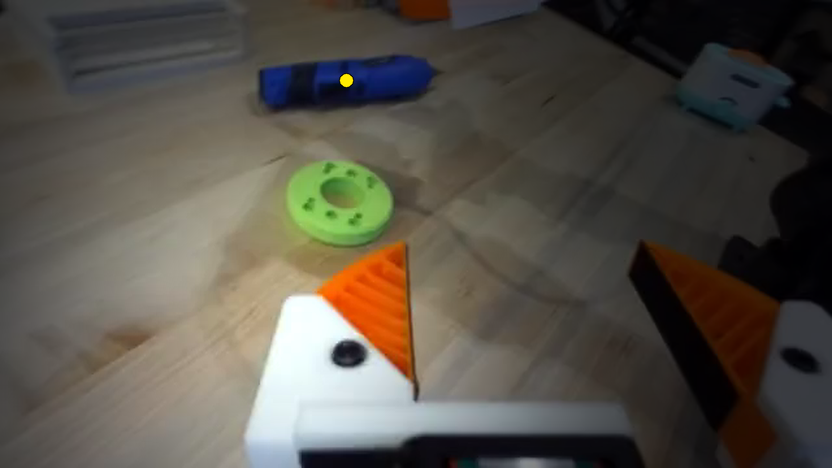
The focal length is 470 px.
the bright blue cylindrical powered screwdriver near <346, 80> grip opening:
4.5 cm
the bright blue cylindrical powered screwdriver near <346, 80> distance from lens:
49.3 cm
